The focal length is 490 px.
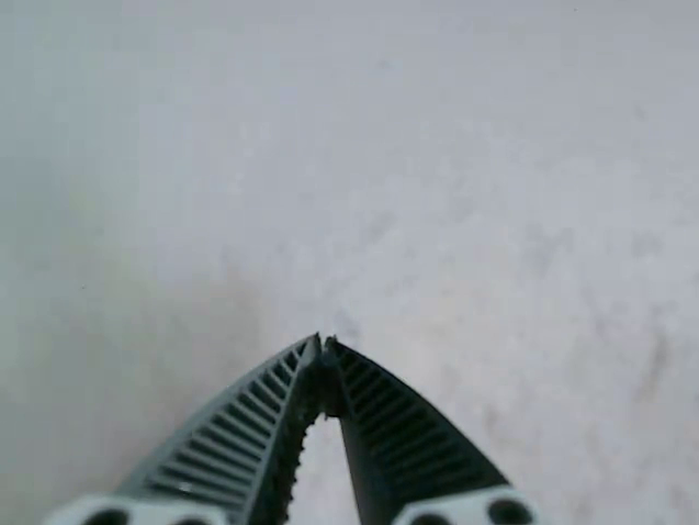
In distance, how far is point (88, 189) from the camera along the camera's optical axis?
0.654 feet

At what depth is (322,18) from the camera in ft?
0.796

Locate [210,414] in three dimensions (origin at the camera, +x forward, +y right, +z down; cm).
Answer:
(9.6, -2.7, 2.9)

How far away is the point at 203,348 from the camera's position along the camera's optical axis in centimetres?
17.7

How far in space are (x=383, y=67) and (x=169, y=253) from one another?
129 mm

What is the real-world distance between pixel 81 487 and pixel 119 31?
7.70 inches

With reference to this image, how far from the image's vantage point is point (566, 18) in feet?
0.825

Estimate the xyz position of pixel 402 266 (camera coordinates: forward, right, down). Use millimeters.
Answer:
(193, 21, 2)

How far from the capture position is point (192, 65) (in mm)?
227

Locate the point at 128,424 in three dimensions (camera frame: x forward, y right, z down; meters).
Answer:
(0.166, -0.073, 0.054)

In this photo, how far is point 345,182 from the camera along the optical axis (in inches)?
8.15

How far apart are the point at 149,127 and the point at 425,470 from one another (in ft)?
0.609

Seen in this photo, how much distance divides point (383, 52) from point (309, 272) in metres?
0.117

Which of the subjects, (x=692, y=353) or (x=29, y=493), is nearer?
(x=29, y=493)

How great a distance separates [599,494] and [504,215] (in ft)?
0.347

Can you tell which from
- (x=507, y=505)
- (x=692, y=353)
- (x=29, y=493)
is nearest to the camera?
(x=507, y=505)

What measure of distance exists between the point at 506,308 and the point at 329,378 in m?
0.096

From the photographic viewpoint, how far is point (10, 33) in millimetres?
229

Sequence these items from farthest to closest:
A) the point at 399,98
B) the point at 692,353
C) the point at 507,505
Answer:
the point at 399,98
the point at 692,353
the point at 507,505

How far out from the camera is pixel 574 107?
229 millimetres

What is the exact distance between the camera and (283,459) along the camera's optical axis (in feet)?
0.310

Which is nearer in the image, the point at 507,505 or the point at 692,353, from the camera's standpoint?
the point at 507,505

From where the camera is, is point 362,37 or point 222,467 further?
point 362,37
